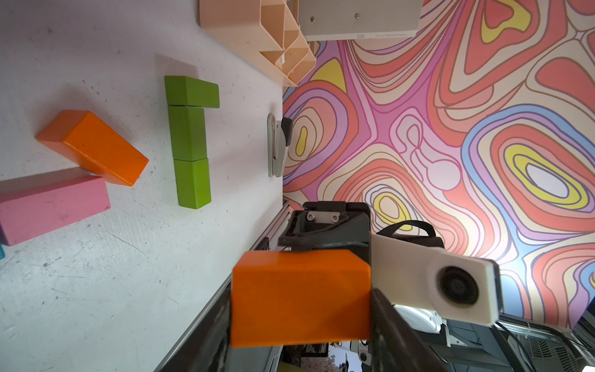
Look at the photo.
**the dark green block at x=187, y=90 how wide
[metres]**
0.030

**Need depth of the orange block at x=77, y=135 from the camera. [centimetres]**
15.0

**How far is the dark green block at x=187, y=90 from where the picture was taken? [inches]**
9.4

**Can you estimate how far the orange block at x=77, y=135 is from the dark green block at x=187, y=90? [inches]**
4.5

